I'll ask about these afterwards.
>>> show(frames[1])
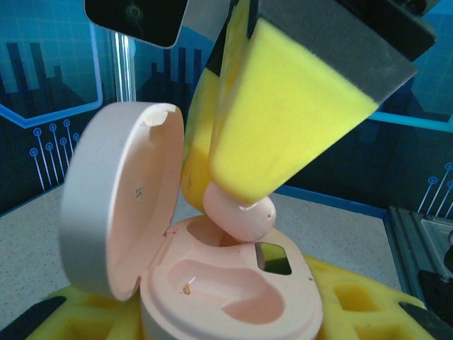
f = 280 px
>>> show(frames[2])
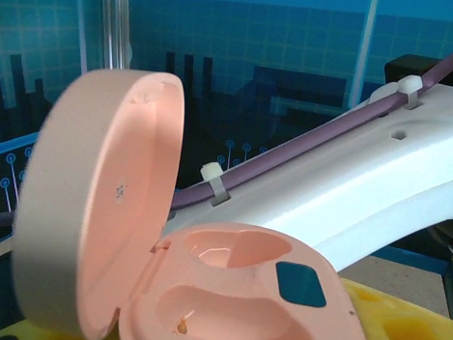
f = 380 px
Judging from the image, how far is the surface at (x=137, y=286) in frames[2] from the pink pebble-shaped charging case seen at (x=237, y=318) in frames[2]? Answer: 2.1 centimeters
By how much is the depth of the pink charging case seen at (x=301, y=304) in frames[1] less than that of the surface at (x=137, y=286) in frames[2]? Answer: 2.2 centimeters
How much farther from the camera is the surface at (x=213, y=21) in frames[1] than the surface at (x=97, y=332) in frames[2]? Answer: 7.0 centimeters
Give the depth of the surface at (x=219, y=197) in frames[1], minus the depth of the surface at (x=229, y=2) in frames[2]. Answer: -61.4 centimeters
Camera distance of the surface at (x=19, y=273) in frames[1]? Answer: 40.3 centimeters
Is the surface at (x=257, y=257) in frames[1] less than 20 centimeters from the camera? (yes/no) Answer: Yes
